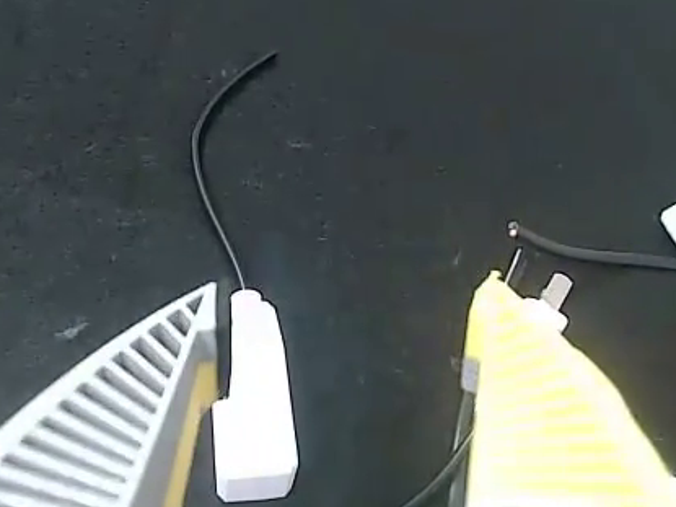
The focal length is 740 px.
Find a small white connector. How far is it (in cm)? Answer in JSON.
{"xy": [254, 400], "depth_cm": 19.2}
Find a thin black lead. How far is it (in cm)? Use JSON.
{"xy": [197, 155], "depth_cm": 26.1}
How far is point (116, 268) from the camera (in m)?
0.237
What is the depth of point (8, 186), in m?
0.247
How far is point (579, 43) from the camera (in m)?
0.327
